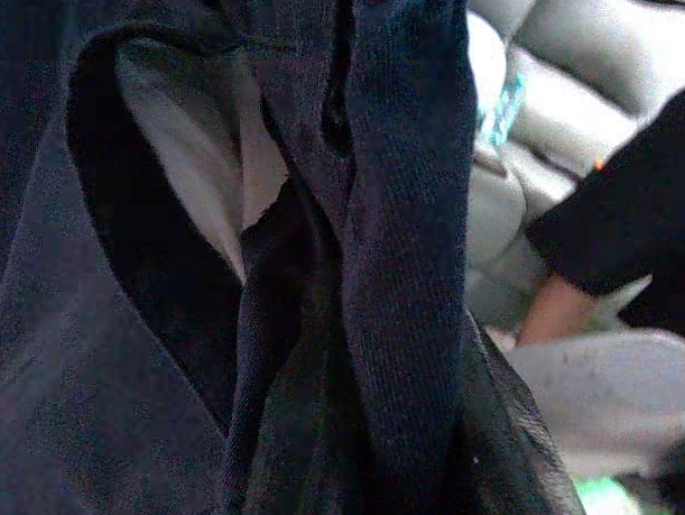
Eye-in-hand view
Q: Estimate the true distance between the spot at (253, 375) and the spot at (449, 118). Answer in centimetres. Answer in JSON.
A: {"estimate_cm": 5.8}
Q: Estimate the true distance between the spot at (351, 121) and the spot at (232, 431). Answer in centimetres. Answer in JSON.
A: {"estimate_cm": 5.8}
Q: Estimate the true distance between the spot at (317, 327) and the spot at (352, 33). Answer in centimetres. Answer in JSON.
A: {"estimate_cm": 4.4}
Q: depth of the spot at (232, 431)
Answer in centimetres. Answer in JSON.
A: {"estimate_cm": 8.2}
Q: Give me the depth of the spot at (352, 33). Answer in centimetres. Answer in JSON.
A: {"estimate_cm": 6.7}
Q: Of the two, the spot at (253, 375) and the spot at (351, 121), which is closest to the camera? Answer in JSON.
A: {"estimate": "spot at (351, 121)"}
